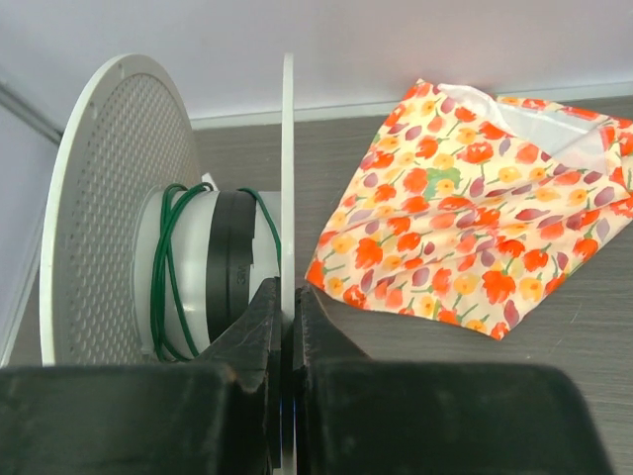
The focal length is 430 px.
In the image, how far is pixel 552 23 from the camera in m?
0.56

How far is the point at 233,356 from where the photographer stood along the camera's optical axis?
3.29 inches

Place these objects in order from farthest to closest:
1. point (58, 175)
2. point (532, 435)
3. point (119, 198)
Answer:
point (119, 198)
point (58, 175)
point (532, 435)

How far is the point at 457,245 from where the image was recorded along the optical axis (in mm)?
582

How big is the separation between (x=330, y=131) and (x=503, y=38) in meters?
0.28

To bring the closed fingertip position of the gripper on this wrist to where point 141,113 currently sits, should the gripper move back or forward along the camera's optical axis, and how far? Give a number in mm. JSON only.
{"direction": "forward", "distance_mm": 20}

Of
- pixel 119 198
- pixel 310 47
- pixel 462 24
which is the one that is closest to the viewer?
pixel 119 198

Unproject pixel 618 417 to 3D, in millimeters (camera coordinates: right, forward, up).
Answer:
(340, 490, -203)

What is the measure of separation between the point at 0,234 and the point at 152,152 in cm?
80.3

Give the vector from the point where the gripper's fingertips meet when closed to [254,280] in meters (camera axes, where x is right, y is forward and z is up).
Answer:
(-0.015, 0.017, 0.003)

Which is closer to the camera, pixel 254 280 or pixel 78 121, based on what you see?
pixel 78 121

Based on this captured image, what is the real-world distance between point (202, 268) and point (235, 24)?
54.6cm

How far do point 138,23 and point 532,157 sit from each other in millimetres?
595

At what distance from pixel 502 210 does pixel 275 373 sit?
0.54 meters

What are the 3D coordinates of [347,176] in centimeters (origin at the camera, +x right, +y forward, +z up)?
(4.9, 68.3, 9.6)

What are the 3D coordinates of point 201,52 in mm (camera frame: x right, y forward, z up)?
(-181, 662, 288)

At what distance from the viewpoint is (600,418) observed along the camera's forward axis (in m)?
0.49

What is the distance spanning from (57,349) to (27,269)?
825 mm

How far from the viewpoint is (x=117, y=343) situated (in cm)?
14.2

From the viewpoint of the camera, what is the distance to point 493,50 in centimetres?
61.4

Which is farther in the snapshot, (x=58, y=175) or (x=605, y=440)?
(x=605, y=440)

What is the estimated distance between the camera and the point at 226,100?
760mm

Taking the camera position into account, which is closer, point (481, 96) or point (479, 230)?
point (479, 230)

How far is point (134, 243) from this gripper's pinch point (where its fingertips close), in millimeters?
62

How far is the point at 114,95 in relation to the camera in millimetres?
147

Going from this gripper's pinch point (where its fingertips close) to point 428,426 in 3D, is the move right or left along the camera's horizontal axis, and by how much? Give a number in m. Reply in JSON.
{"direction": "right", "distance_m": 0.018}

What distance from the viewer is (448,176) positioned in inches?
24.66
